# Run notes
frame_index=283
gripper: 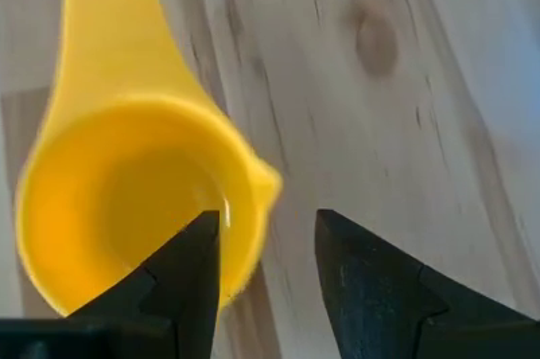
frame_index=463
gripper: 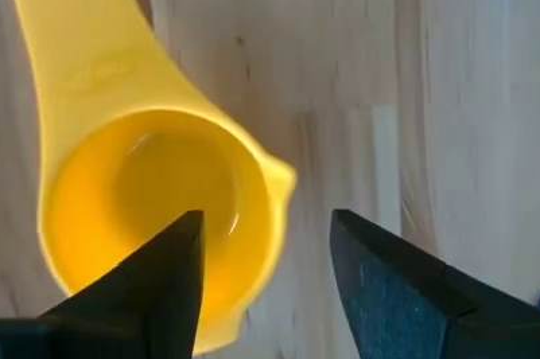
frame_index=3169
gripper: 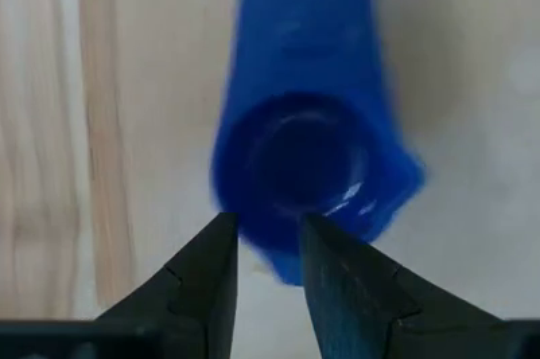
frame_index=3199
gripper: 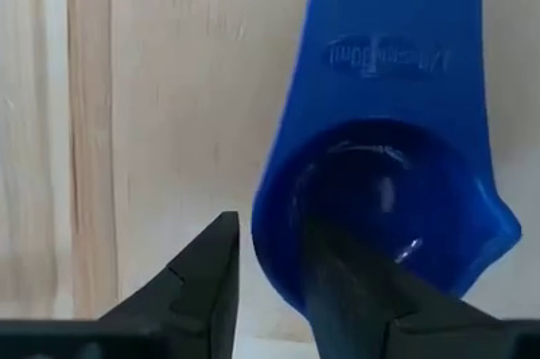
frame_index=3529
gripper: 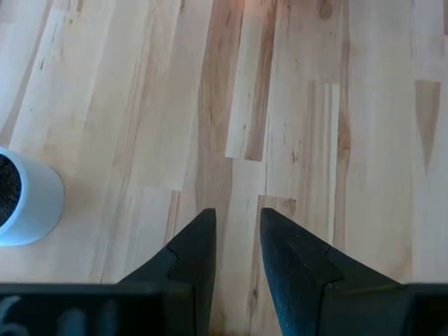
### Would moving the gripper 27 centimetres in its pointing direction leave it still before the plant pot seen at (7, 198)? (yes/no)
No

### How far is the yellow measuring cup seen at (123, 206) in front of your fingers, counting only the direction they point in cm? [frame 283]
4.0 centimetres

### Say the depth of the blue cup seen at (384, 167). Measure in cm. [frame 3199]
10.7 centimetres

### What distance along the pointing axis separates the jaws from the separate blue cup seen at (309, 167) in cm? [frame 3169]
2.7 centimetres

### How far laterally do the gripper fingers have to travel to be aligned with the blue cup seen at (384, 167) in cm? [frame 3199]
2.7 centimetres right

